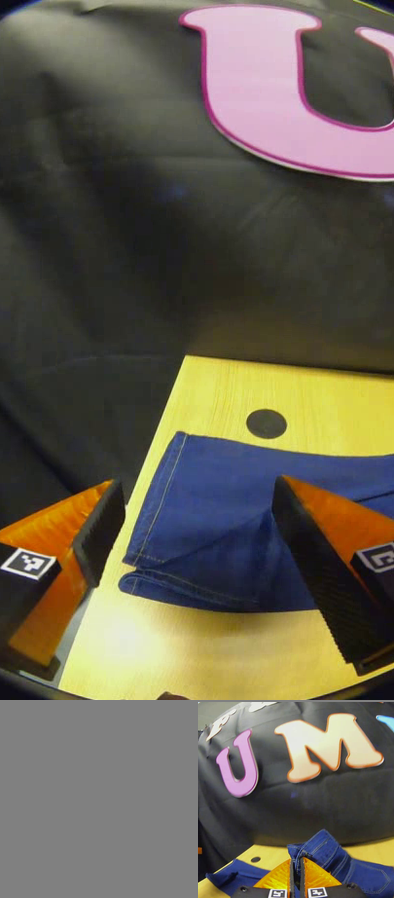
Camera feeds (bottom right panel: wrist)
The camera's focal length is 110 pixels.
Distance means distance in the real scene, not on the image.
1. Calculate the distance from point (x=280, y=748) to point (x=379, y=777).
43.7 centimeters.
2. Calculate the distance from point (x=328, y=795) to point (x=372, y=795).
18.5 centimeters.
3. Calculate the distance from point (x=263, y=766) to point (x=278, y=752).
10.3 centimeters.
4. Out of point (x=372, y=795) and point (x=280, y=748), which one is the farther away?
Point (x=280, y=748).
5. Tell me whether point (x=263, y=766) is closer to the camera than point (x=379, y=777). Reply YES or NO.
NO.
